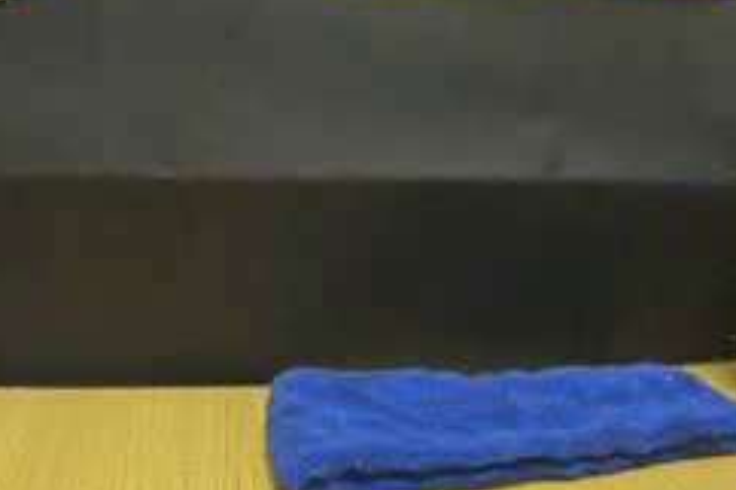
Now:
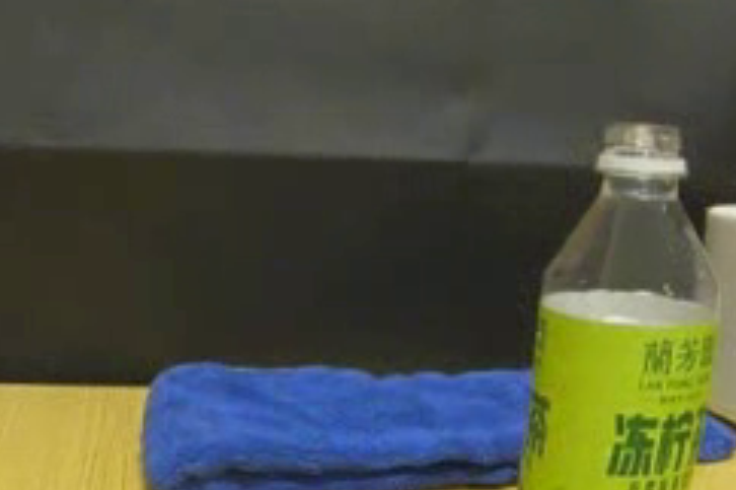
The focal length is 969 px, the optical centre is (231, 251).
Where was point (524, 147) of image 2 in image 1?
[600, 164]
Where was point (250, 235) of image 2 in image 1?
[354, 251]
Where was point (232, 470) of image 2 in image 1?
[349, 471]
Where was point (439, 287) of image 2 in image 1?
[527, 293]
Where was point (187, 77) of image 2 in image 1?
[291, 109]
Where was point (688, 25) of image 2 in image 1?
out of view
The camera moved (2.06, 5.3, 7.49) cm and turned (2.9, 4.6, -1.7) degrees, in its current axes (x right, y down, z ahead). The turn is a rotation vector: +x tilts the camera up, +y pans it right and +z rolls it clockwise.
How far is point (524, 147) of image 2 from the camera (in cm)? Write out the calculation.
Match in image 1: (600, 164)
Lens distortion: too large to triangulate
Depth by eye: about 67.7 cm
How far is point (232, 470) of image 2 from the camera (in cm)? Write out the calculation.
Match in image 1: (349, 471)
Lens distortion: too large to triangulate
Depth by eye: about 48.2 cm
